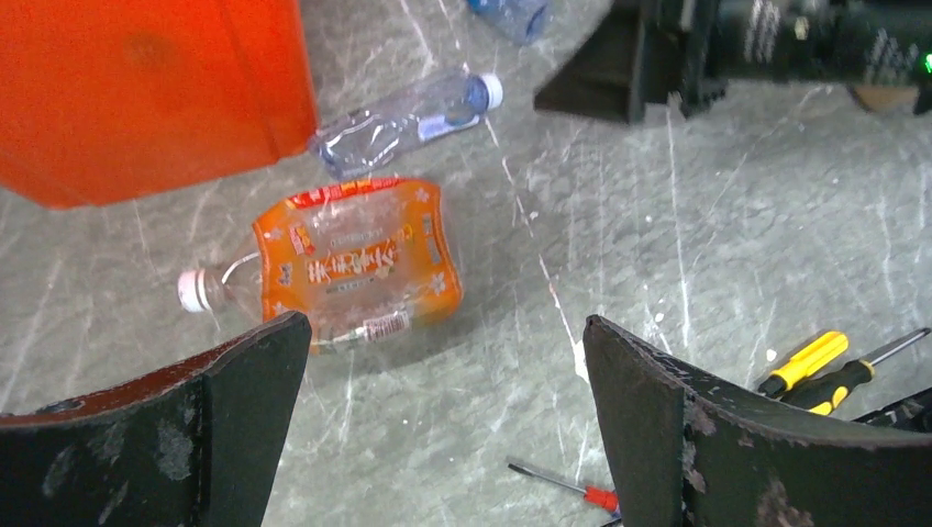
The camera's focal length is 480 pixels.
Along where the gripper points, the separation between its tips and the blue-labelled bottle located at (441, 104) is 29.0 cm.
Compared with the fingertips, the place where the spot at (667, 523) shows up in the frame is lower.
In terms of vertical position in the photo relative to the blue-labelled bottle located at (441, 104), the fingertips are further down.
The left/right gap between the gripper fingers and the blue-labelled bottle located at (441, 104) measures 1.7 cm left.
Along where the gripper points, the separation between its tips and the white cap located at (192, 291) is 11.2 cm.
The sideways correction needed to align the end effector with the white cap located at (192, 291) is 18.5 cm left.
